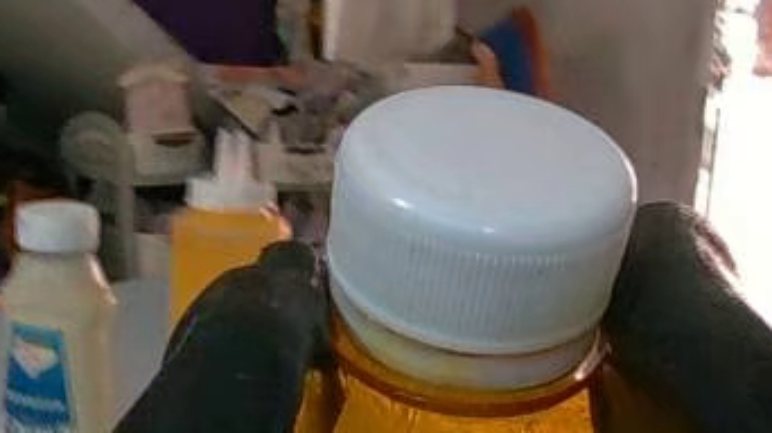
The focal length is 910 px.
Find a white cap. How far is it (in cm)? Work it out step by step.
Position in the image: (484, 201)
Opposite edges: (333, 200), (626, 242)
Apparent span = √((626 − 333)² + (242 − 200)²) = 296 px
Actual span ≈ 2.6 cm
Depth = focal length × actual span / apparent span = 910 × 2.6 / 296 = 8.0 cm
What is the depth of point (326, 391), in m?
0.080
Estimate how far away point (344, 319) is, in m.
0.082
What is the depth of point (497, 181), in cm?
7.6
